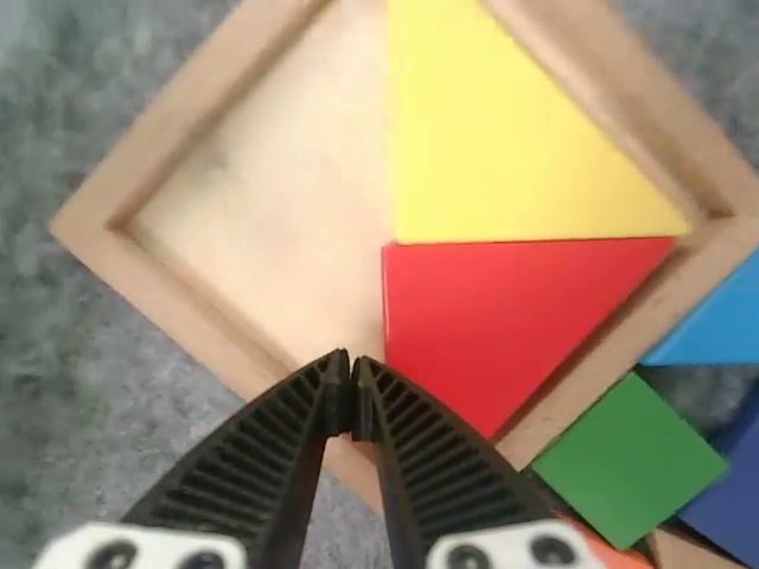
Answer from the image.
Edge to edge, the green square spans 1.4 in.
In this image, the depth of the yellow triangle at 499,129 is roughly 4.9 in.
